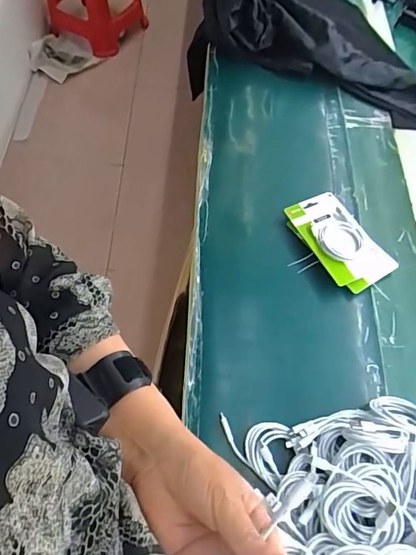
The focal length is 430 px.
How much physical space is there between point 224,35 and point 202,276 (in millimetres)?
603

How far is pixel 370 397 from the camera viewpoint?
2.062 feet

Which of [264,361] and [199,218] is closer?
[264,361]

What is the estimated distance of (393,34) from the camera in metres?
1.07

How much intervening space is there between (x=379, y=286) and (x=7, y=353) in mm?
654

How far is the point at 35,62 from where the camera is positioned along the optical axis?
1.95m

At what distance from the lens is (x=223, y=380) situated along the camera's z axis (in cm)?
64.0

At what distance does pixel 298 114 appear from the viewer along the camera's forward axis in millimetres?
934

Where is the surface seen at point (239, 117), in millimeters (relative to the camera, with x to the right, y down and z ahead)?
(69, -349, 941)

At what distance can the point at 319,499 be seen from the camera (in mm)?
514

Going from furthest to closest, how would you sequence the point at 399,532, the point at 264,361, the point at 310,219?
the point at 310,219
the point at 264,361
the point at 399,532

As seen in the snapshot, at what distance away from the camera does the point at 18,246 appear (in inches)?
12.68

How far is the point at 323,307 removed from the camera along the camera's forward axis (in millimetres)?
702

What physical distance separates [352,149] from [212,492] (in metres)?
0.76

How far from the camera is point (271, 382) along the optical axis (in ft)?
2.10

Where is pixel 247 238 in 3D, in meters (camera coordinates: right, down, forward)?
(0.073, -0.071, 0.780)

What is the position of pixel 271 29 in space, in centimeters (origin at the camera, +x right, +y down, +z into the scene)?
(13.3, -52.2, 90.6)

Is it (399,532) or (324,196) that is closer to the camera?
(399,532)

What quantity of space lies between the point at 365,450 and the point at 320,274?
0.941ft

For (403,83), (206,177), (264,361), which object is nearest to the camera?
(264,361)

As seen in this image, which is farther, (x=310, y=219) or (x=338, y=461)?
(x=310, y=219)

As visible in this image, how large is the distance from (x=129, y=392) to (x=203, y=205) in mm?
505

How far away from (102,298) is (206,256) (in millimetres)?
414
